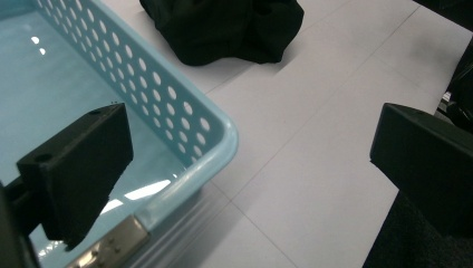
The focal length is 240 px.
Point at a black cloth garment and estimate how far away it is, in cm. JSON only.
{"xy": [212, 30], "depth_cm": 23.4}
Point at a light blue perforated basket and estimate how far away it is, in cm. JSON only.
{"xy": [79, 64], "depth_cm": 23.0}
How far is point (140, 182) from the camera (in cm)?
18.4
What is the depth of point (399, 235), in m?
0.207
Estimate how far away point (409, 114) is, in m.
0.076
